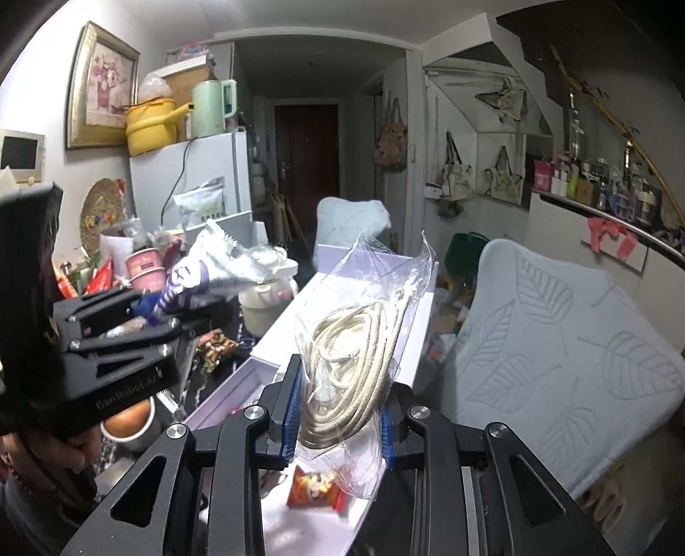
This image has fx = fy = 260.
Tell me: the hallway door near x=306, y=150 or the white box near x=274, y=364, which is nearer the camera?
white box

closest to cam between the spot at x=424, y=128 and the spot at x=113, y=238?
spot at x=113, y=238

What's the distance from my viewpoint to the spot at x=546, y=222, in mm? Roughly is fine.
1050

Which is the more distant of the spot at x=352, y=405 and the spot at x=546, y=158?
spot at x=546, y=158

Which is nearer to the camera, would you say: the spot at x=439, y=335 or the spot at x=552, y=284?
spot at x=552, y=284

